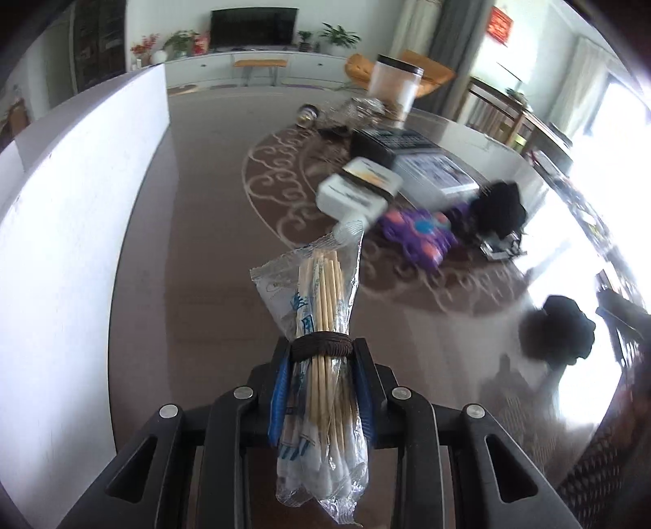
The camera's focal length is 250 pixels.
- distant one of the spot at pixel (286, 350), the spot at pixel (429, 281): the spot at pixel (429, 281)
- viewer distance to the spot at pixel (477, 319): 161 mm
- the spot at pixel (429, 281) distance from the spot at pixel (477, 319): 49 mm
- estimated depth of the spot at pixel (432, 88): 1536 mm
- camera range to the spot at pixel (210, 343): 125 mm
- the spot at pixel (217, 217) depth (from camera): 175 mm
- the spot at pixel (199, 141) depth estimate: 237 mm
